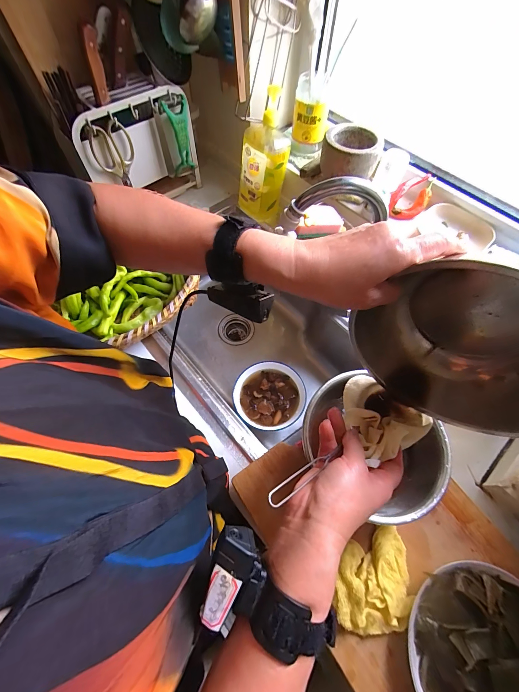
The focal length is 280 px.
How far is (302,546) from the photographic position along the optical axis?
8.82 inches

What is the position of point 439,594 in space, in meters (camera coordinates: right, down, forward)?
(0.244, 0.336, 0.382)

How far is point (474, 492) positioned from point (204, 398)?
52.9 centimetres

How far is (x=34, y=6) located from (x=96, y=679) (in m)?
0.972

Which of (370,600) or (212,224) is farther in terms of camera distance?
(370,600)

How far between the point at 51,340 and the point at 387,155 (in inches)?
28.53

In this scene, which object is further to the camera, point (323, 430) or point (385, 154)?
point (385, 154)

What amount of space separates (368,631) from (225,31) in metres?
1.080

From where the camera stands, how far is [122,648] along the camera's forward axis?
15.2 centimetres

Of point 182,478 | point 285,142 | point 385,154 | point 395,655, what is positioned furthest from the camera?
point 285,142

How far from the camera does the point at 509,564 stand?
0.430 metres

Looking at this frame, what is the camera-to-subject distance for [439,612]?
37.4 centimetres

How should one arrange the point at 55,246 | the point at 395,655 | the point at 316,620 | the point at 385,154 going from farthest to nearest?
the point at 385,154
the point at 395,655
the point at 55,246
the point at 316,620

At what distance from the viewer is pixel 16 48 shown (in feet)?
1.849

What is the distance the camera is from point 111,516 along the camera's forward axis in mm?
177

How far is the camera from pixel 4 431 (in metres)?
0.151

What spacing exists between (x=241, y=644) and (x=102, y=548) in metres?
0.140

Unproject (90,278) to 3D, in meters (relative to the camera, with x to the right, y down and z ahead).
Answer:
(-0.173, -0.069, 0.289)

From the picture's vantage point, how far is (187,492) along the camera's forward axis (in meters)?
0.264

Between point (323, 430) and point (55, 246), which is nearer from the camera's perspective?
point (55, 246)

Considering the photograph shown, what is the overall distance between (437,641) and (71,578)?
47.1 centimetres

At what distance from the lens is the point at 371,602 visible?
0.390 m

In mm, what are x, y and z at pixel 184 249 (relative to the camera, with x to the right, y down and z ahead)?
(-70, -90, 263)
